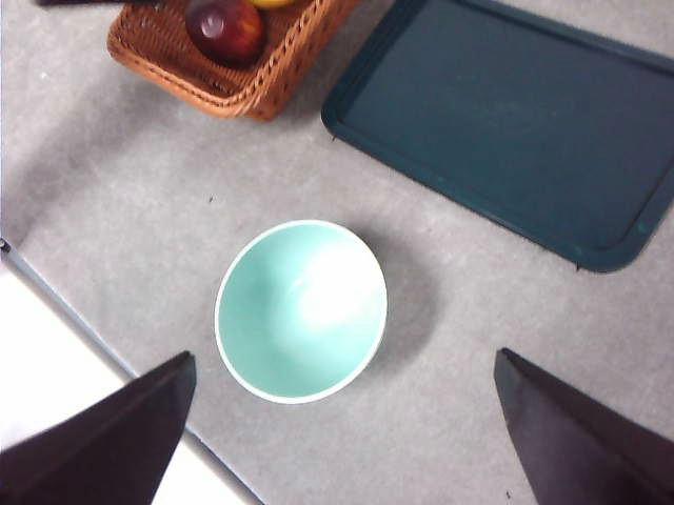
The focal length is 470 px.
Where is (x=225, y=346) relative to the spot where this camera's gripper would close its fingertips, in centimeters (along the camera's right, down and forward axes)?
(-8.0, 3.4, 19.1)

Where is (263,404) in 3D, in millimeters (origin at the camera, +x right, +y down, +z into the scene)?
(-61, 115, 356)

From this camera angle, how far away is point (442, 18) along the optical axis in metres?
0.409

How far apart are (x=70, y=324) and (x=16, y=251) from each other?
0.371ft

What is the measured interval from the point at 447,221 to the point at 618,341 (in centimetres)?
13.7

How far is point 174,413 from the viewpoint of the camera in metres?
0.109

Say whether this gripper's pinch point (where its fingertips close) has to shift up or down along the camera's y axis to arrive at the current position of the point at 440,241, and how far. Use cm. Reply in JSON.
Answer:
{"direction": "up", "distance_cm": 3.7}

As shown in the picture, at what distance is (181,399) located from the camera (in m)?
0.113

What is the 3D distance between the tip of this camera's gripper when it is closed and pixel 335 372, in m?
0.198

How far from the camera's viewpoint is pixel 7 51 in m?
0.586

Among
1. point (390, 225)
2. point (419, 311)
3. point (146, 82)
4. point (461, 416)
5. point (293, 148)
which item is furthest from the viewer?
point (146, 82)

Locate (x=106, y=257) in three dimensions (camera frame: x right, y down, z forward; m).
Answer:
(-0.220, 0.006, 0.440)

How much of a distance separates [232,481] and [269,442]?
0.039 metres

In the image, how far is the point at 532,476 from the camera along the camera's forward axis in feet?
0.340

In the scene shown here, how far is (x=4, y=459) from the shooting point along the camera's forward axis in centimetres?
7.5

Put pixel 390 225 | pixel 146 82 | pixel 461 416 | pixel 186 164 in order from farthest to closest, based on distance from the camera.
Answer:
pixel 146 82 → pixel 186 164 → pixel 390 225 → pixel 461 416

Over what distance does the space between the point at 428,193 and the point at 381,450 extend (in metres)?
0.191

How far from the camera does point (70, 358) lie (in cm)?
41.7

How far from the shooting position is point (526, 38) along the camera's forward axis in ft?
1.249

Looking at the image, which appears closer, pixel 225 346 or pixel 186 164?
pixel 225 346

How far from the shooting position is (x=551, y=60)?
1.210 ft

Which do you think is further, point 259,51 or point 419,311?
point 259,51

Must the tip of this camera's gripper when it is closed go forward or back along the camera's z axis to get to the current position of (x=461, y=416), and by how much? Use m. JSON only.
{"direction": "forward", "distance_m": 0.191}

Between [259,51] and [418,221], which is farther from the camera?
[259,51]

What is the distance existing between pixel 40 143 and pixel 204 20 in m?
0.252

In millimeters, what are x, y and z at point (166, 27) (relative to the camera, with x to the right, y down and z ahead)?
(-173, -217, 463)

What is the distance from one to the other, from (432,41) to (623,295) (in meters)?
0.252
